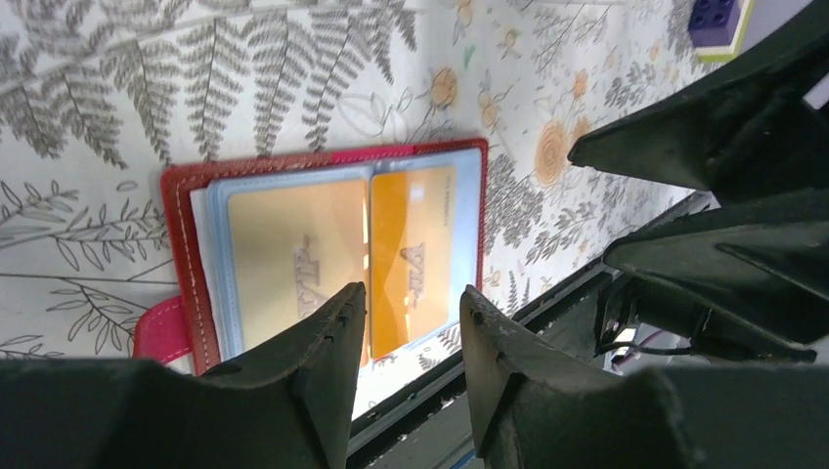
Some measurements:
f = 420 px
Which lateral direction in the image, right or left, should the red cover near column 185, row 178 be shifted to align with the gripper?
right
Looking at the picture, would you say the red cover near column 185, row 178 is left or right of the orange-yellow credit card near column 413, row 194?
left
The orange-yellow credit card is the goal; which way does the red cover near column 185, row 178 move relative to the camera: farther or closer?
farther
